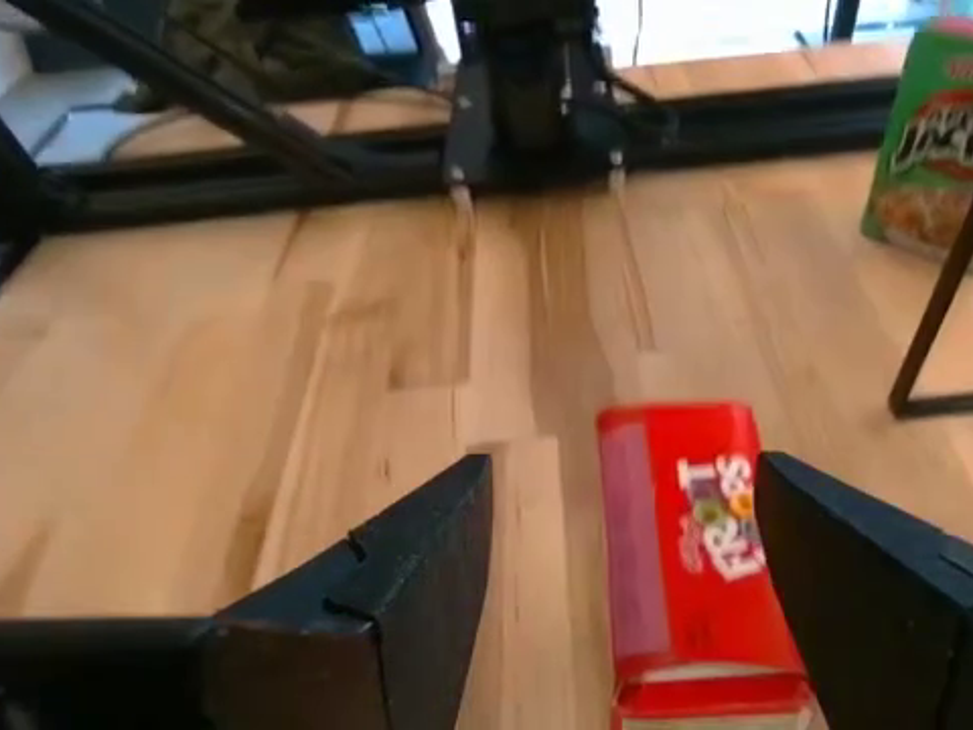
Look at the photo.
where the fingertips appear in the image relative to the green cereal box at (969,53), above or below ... below
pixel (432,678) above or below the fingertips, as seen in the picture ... below
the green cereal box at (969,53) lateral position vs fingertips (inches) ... 7.1 right
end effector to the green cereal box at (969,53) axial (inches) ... 9.7
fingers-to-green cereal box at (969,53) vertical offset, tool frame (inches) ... 3.4 up
